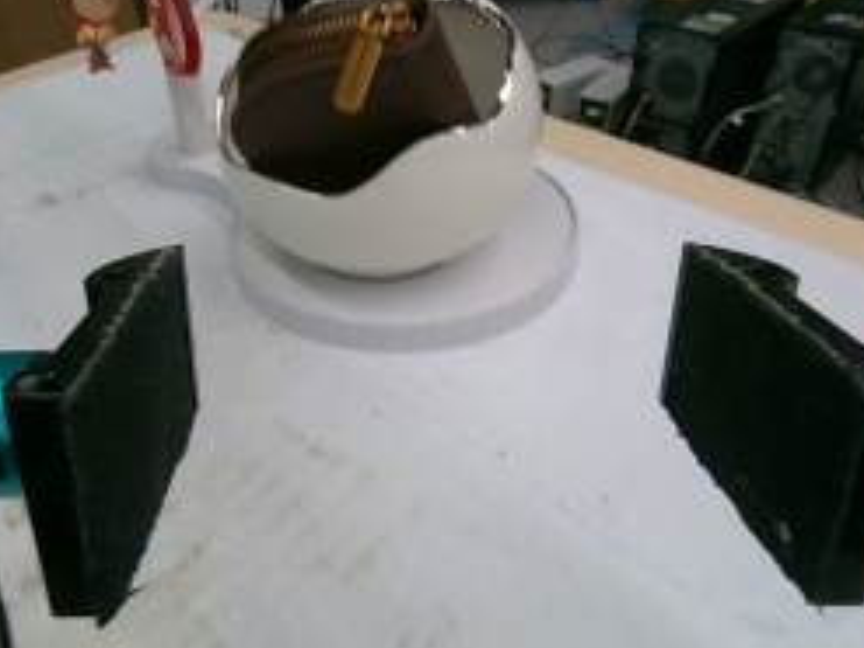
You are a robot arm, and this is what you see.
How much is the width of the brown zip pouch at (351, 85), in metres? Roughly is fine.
roughly 0.06 metres
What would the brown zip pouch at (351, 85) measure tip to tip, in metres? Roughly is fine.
roughly 0.09 metres
